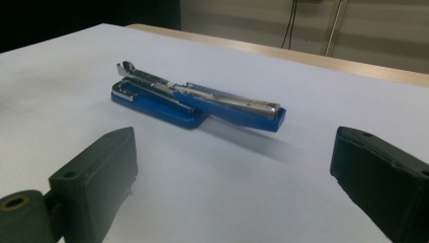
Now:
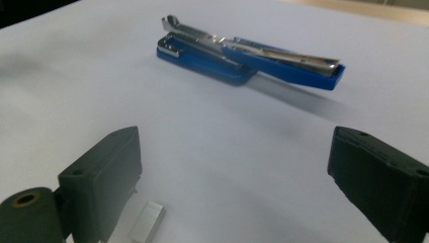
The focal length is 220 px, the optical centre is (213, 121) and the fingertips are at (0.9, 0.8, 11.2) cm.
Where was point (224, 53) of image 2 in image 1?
[176, 97]
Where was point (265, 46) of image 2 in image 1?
[215, 91]
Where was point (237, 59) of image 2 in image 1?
[189, 103]
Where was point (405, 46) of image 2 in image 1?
[339, 90]
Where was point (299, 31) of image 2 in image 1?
[249, 77]
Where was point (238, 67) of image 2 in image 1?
[190, 111]
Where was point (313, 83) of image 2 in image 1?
[258, 125]
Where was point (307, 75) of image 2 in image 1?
[252, 118]
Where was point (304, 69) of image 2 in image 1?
[249, 112]
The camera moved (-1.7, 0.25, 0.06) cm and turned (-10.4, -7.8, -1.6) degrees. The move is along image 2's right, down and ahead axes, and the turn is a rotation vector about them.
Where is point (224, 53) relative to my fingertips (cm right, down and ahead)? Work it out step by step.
Match in image 1: (176, 97)
Lens distortion: small
Corrected for the turn = (176, 97) rotated by (10.4, 7.8, 1.6) degrees = (207, 55)
Parallax in x = 207 - 224 = -17 px
Pixels from centre = 207 - 213 = -6 px
Depth = (focal length × move right - pixels from centre × move ahead) / parallax = (220 × (-1.7) - (-6) × 0.06) / (-17) = (-374 - (-0.36)) / (-17) = -373.64 / (-17) = 22.0 cm
Right of the camera = (x - centre x) × depth / focal length = (224 - 213) × 22.0 / 220 = 1.1 cm
Down from the camera = (y - centre y) × depth / focal length = (53 - 121) × 22.0 / 220 = -6.8 cm
Offset = (right, down, depth) - fingertips = (1.1, -6.8, 22.0) - (0.9, 0.8, 11.2) = (0.2, -7.6, 10.8) cm
Would closing now pinch that exact spot? no
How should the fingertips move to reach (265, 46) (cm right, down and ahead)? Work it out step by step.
Match in image 1: (215, 91)
Lens distortion: small
Corrected for the turn = (215, 91) rotated by (10.4, 7.8, 1.6) degrees = (247, 49)
Parallax in x = 247 - 265 = -18 px
Pixels from centre = 247 - 213 = 34 px
Depth = (focal length × move right - pixels from centre × move ahead) / parallax = (220 × (-1.7) - 34 × 0.06) / (-18) = (-374 - 2.04) / (-18) = -376.04 / (-18) = 20.9 cm
Right of the camera = (x - centre x) × depth / focal length = (265 - 213) × 20.9 / 220 = 4.9 cm
Down from the camera = (y - centre y) × depth / focal length = (46 - 121) × 20.9 / 220 = -7.1 cm
Offset = (right, down, depth) - fingertips = (4.9, -7.1, 20.9) - (0.9, 0.8, 11.2) = (4.0, -7.9, 9.7) cm
Would closing now pinch that exact spot? no
